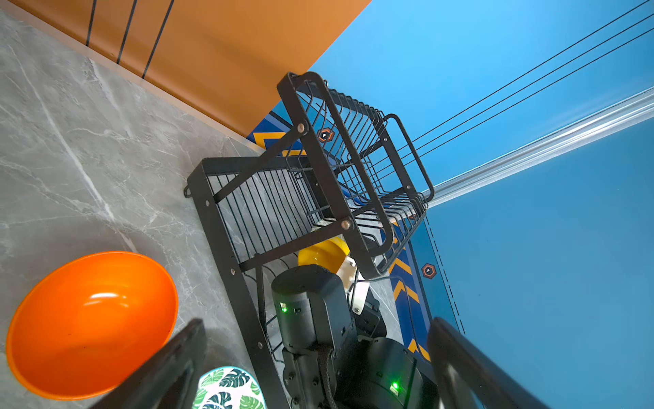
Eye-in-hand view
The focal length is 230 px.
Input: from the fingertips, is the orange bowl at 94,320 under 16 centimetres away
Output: No
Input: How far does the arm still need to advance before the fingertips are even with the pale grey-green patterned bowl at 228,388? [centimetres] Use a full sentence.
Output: The fingertips would draw even with the pale grey-green patterned bowl at 228,388 after a forward move of 9.1 centimetres.
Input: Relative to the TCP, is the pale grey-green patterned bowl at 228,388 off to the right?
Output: No
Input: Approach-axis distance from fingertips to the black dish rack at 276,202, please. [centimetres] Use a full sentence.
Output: Along the gripper's pointing direction, the black dish rack at 276,202 lies ahead of the fingertips by 37.3 centimetres.
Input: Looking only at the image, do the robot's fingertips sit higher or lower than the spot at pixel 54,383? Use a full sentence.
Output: The robot's fingertips are higher in the image.
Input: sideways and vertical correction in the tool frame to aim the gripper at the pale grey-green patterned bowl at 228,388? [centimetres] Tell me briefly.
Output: You'd move 11.2 centimetres to the left and 23.1 centimetres down.
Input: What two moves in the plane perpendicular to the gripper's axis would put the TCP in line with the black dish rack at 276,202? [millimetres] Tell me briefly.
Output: Move 93 millimetres to the left and 134 millimetres down.
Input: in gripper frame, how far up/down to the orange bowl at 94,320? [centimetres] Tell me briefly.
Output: It's 11.8 centimetres down.
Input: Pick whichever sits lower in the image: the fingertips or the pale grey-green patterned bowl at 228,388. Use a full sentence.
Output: In the image, the pale grey-green patterned bowl at 228,388 appears lower than the fingertips.
